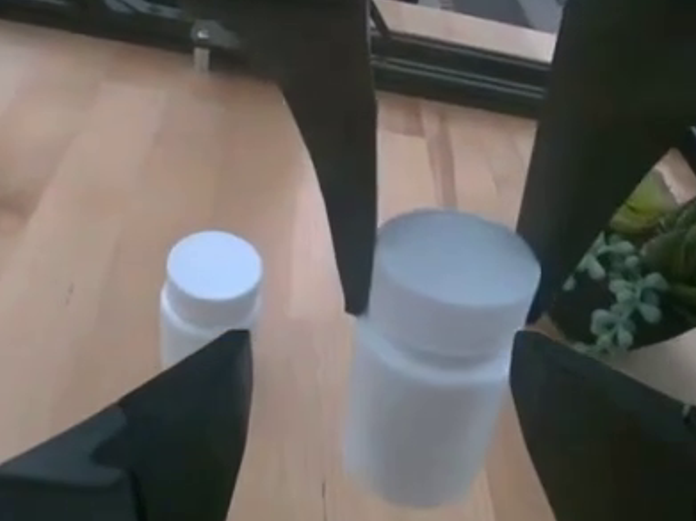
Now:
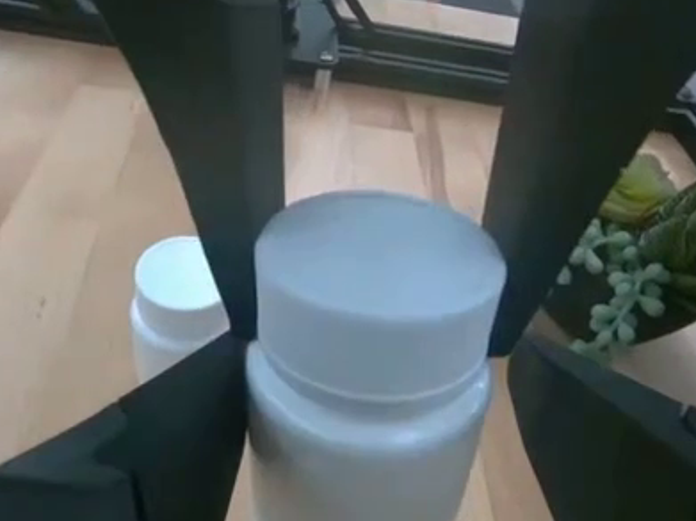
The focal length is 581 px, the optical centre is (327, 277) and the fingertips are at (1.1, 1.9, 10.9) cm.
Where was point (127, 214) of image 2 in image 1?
[151, 206]
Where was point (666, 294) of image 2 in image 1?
[664, 302]
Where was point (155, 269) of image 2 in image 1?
[186, 260]
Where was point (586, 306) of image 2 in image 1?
[587, 311]
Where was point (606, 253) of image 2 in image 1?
[608, 261]
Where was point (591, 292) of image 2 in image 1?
[593, 298]
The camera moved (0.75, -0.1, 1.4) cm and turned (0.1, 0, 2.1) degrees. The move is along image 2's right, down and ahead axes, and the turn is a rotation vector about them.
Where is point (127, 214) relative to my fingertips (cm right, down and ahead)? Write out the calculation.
Same point in image 1: (151, 206)
Lens distortion: small
With the camera's turn undone = (151, 206) rotated by (-0.1, 0, -2.1) degrees = (149, 214)
Shift in x = 149 - 127 = 22 px
Pixels from centre = 149 - 327 = -178 px
Depth = (focal length · move right - pixels from centre · move ahead) / shift = (581 · 0.75 - (-178) · 1.4) / 22 = (435.75 - (-249.2)) / 22 = 684.95 / 22 = 31.1 cm
Right of the camera = (x - centre x) · depth / focal length = (127 - 327) · 31.1 / 581 = -10.7 cm
Down from the camera = (y - centre y) · depth / focal length = (214 - 277) · 31.1 / 581 = -3.4 cm
From the fingertips = (right, down, depth) - fingertips = (-10.7, -3.4, 31.1) - (1.1, 1.9, 10.9) = (-11.8, -5.3, 20.2) cm
Between the fingers? no
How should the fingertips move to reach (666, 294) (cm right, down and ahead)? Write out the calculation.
Same point in image 1: (664, 302)
Lens distortion: small
With the camera's turn undone = (664, 302) rotated by (-0.1, 0, -2.1) degrees = (665, 291)
Shift in y = 291 - 294 = -3 px, too small to triangulate
Estimated depth ≈ 25.2 cm
Right of the camera ≈ 14.9 cm
Down from the camera ≈ 0.7 cm
From the fingertips = (right, down, depth) - fingertips = (14.9, 0.7, 25.2) - (1.1, 1.9, 10.9) = (13.8, -1.2, 14.3) cm
Between the fingers? no
